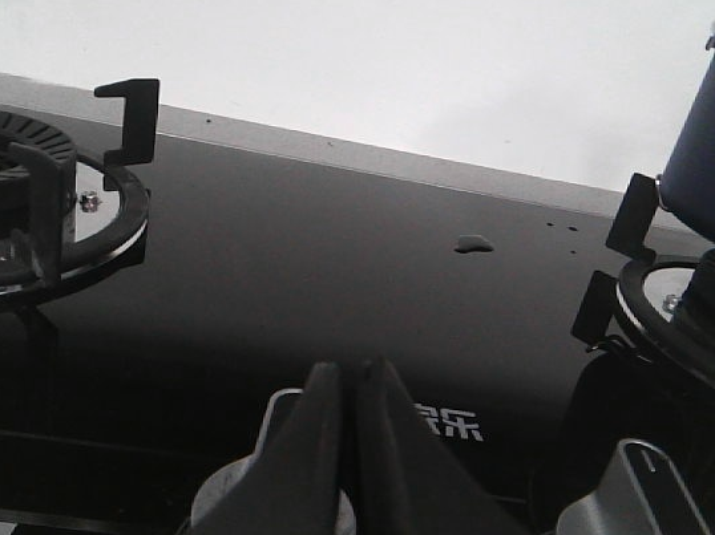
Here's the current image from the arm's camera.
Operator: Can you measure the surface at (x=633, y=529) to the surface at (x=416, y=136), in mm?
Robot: Somewhere around 438 millimetres.
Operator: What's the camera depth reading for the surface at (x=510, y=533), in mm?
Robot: It's 69 millimetres away.
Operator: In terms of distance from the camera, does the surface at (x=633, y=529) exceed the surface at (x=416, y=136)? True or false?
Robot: false
